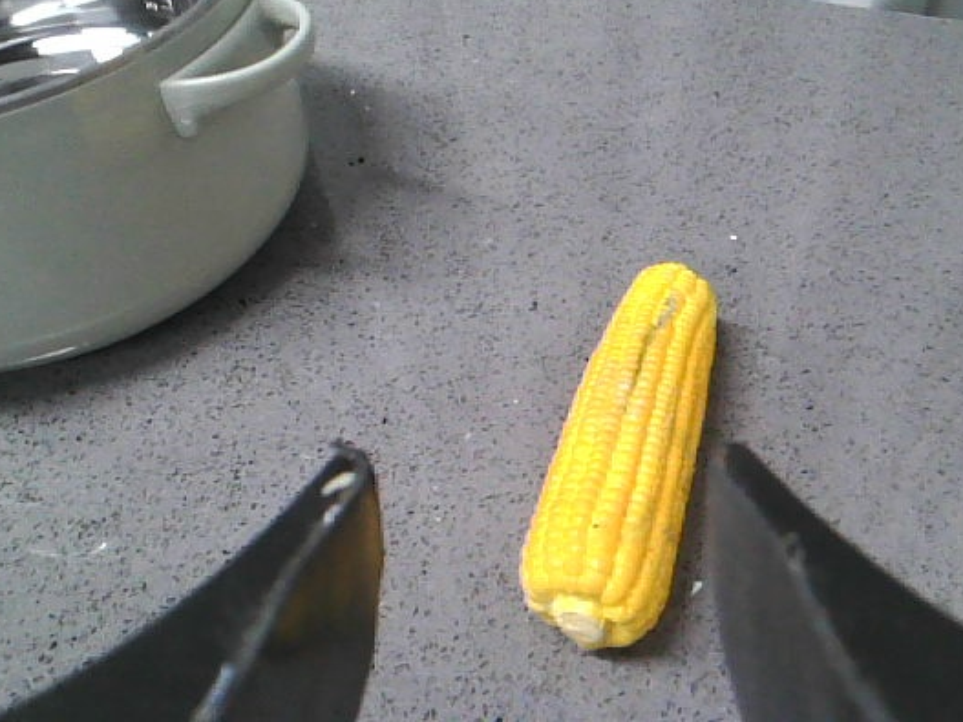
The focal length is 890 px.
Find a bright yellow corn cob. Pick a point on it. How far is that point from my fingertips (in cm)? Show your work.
Where the fingertips would meet: at (545, 507), depth ~ 11.7 cm
Bright yellow corn cob: at (609, 520), depth ~ 27.9 cm
Ahead = object depth - fingertip depth = 27.9 - 11.7 = 16.2 cm
Right of the fingertips ~ 2.1 cm
Down from the fingertips ~ 4.8 cm
Distance = sqrt(ahead**2 + right**2 + down**2) = sqrt(16.2**2 + 2.1**2 + 4.8**2) = 17.0 cm
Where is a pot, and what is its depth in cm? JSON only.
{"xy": [128, 128], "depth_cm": 32.6}
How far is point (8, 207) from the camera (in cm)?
31.5
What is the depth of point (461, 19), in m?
0.599
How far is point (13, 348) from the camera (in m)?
0.355
